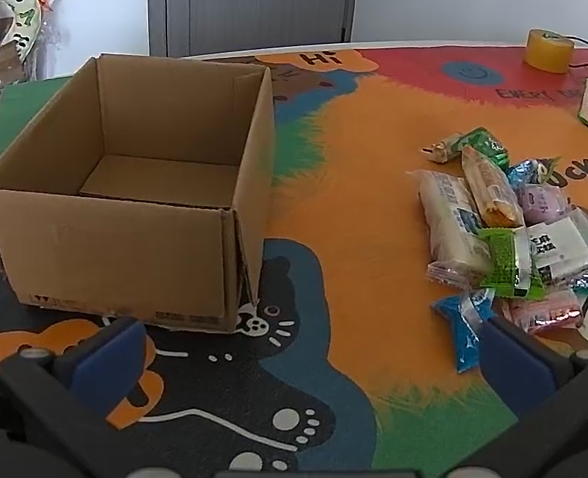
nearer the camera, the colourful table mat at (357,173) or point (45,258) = point (45,258)
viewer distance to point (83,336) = 331 mm
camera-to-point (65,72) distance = 1936 mm
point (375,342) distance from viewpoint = 344 mm
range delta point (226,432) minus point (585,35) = -818 mm
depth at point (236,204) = 281 mm
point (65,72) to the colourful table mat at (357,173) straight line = 1820 mm
